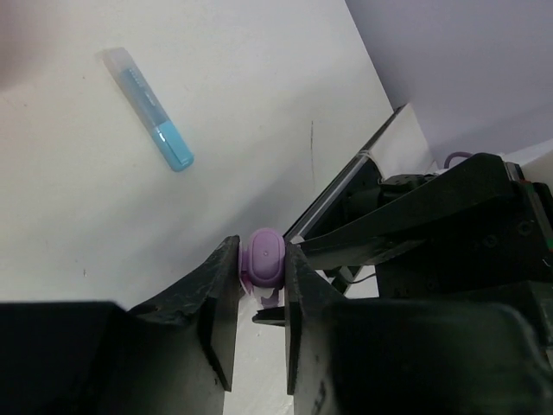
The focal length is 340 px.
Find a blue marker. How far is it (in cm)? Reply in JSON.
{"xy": [149, 107], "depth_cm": 30.6}
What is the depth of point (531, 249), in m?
0.124
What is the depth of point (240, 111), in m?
0.387
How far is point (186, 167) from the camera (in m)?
0.329
